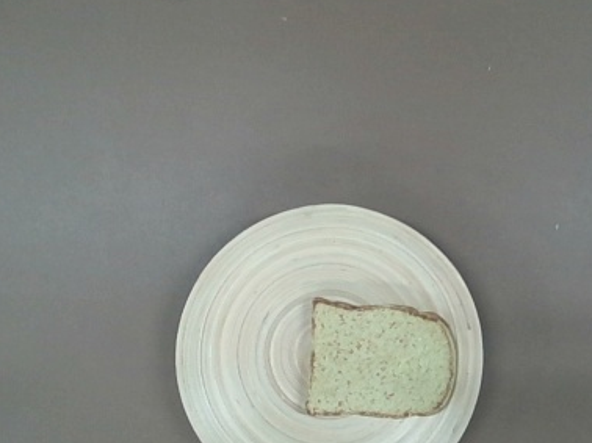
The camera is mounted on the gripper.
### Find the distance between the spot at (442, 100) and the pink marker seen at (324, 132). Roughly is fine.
Not found

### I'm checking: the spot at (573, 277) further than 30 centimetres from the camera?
Yes

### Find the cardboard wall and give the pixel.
No cardboard wall in view

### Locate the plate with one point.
(243, 349)

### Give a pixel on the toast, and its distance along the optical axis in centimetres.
(381, 359), 59 centimetres

